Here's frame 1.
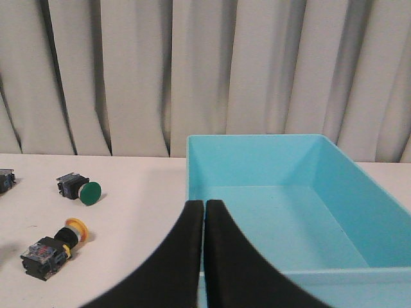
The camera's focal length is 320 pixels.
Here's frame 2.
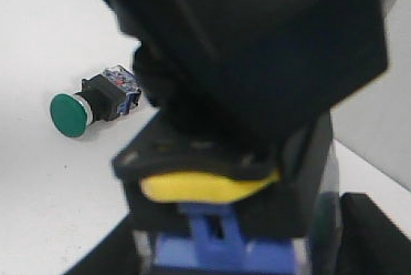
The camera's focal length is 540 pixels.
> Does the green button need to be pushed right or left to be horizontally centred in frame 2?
right
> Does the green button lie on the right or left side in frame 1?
left
